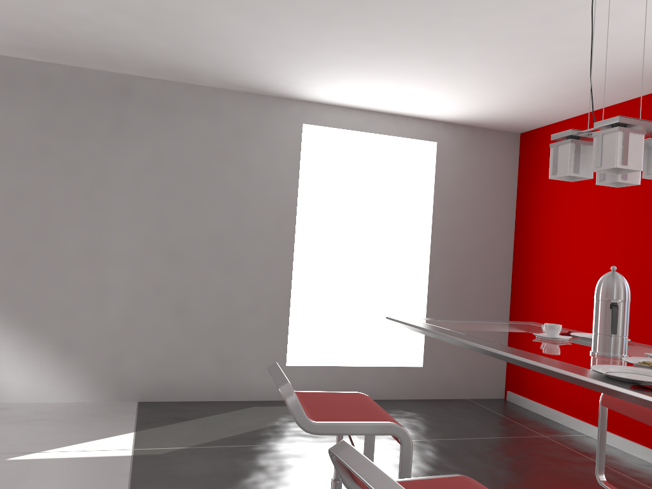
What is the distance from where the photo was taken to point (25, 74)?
4282mm

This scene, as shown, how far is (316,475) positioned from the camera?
10.6 feet

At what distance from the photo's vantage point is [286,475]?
3214 millimetres

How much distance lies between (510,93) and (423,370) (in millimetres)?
2553

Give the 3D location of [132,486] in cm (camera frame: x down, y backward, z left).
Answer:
(125, -292, 100)

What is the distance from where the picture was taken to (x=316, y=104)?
4.95 meters

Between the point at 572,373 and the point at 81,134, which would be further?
the point at 81,134

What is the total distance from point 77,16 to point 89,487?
2.68 metres

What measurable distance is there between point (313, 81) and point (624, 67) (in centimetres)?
214

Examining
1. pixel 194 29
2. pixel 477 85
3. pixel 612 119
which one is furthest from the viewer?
pixel 477 85

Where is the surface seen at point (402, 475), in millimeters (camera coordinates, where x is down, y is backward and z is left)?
(735, -1798, -242)

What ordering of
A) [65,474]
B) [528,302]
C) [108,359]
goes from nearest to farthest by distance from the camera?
[65,474] → [108,359] → [528,302]

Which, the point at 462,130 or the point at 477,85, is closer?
the point at 477,85

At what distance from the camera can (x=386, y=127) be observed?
202 inches

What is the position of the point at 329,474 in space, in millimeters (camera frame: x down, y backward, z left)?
(1331, -3275, -20)

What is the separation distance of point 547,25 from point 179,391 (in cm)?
372

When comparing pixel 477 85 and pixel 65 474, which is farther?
pixel 477 85

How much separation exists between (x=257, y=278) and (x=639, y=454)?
3.13 metres

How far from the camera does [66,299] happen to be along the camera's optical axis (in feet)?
14.3

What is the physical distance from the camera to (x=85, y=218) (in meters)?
4.40

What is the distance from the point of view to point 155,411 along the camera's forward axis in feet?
14.1

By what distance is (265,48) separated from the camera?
3.72 m

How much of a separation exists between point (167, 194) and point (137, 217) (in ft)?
0.98
